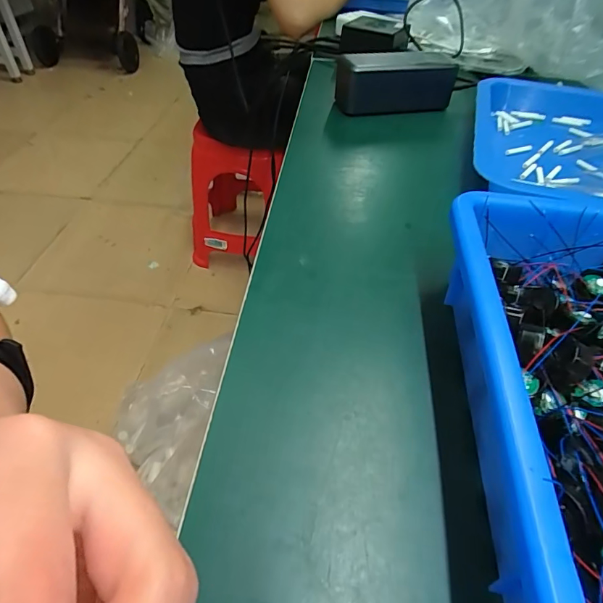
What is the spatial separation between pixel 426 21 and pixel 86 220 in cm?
132.7

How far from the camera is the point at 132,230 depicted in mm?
1495

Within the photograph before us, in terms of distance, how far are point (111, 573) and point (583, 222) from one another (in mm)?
279

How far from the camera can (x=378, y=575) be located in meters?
0.164

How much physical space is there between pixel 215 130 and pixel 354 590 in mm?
1095

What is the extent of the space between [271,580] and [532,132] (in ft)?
1.680

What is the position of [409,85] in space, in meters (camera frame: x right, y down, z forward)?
(0.123, -0.246, 0.475)

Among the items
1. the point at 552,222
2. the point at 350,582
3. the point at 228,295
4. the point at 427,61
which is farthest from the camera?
the point at 228,295

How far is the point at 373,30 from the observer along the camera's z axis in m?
0.574

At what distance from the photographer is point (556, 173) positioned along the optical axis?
1.301 feet

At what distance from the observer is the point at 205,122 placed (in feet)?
3.533

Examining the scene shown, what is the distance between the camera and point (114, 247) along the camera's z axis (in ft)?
4.703

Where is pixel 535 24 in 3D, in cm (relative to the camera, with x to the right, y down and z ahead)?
(32.6, -38.6, 57.9)

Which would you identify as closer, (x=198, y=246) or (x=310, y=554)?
(x=310, y=554)

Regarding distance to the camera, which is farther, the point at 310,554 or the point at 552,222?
the point at 552,222

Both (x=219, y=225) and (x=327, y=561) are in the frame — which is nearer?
(x=327, y=561)

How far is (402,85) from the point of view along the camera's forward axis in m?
0.474

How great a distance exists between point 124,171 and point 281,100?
126.8cm

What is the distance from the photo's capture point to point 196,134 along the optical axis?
1136mm

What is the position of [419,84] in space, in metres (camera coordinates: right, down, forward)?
(0.135, -0.249, 0.477)

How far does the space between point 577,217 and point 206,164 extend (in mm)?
1112

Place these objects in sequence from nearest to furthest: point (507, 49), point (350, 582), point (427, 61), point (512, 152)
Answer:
point (350, 582) < point (512, 152) < point (427, 61) < point (507, 49)

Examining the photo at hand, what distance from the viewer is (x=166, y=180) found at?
1.815 meters
